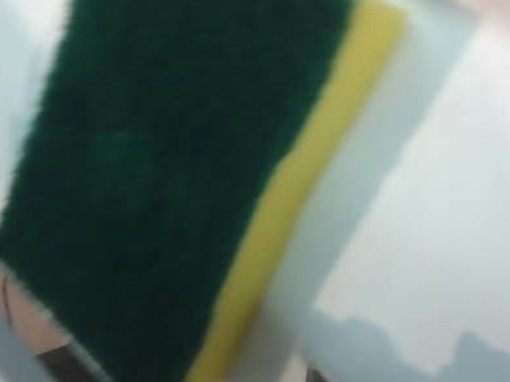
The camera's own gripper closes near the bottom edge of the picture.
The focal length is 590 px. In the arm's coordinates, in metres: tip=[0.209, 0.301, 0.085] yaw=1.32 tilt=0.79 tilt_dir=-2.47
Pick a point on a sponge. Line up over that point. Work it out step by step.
Sponge: pixel (182, 202)
Spot straight below the gripper: (260, 303)
Error right in the image ≈ -0.012 m
Error up in the image ≈ 0.023 m
Image right, in the arm's axes = (cos(yaw), sin(yaw)) = (cos(1.32), sin(1.32)) = (0.248, 0.969)
Image up, in the arm's axes = (-sin(yaw), cos(yaw)) = (-0.969, 0.248)
Move = error right · image right + error up · image up = -0.012 · (0.248, 0.969) + 0.023 · (-0.969, 0.248) = (-0.025, -0.006) m
New position = tip + move = (0.209, 0.301) + (-0.025, -0.006) = (0.184, 0.295) m
Distance to move = √((-0.025)² + (-0.006)²) = 0.026 m
Lined up already (within 0.02 m)? 0.026 ≥ 0.02, so no
